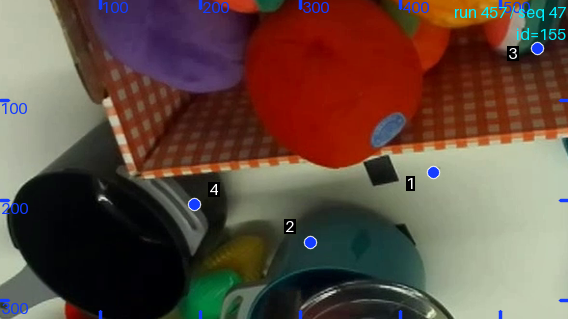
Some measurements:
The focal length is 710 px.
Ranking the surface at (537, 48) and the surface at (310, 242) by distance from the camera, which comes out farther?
The surface at (310, 242)
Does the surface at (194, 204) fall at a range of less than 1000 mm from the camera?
Yes
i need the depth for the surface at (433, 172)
459 mm
